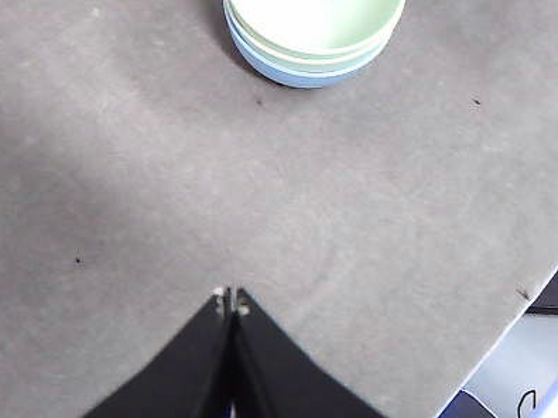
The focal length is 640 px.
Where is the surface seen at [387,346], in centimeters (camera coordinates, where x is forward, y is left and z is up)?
(47.2, -7.7, -9.8)

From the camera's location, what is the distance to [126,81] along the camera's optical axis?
519 mm

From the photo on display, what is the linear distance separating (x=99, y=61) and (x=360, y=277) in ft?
0.90

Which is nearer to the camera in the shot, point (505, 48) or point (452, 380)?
point (452, 380)

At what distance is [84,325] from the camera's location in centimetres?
44.9

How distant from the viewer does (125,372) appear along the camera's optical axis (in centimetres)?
44.2

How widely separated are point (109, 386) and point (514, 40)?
1.467 feet

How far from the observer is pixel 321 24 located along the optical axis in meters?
0.54

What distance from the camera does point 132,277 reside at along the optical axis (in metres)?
0.46

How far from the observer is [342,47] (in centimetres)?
47.5

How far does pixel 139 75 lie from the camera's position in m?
0.52

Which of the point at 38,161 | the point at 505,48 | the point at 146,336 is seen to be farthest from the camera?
the point at 505,48

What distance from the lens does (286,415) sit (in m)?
0.08

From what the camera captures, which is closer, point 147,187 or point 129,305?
point 129,305

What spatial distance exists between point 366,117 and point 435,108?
61mm

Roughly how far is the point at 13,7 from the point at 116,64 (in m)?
0.10

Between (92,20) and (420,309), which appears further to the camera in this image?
(92,20)

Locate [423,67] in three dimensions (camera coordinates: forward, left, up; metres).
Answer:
(0.560, -0.124, 0.123)

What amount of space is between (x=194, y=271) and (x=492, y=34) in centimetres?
34.1

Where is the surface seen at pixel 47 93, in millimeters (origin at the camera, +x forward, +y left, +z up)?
(505, 188, 93)

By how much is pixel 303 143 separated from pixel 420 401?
21.0cm

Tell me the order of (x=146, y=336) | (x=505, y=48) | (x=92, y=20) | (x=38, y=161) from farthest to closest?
(x=505, y=48)
(x=92, y=20)
(x=38, y=161)
(x=146, y=336)

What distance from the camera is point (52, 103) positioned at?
503 mm
